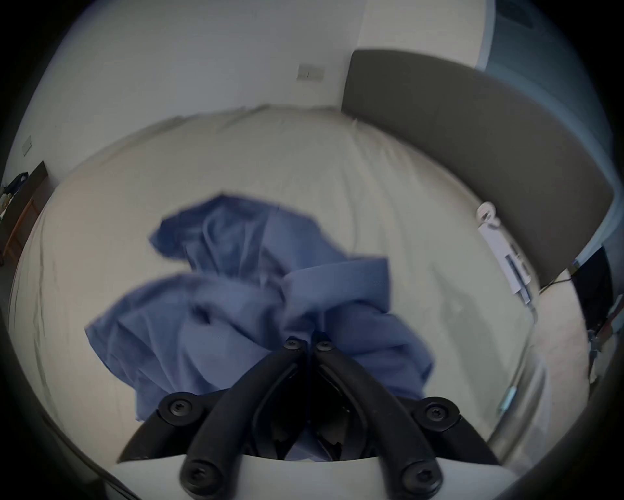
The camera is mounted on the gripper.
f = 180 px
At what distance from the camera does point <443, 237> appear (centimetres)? 31.5 cm
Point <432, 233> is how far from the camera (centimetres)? 31.7 cm
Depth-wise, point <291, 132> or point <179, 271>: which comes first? Point <179, 271>
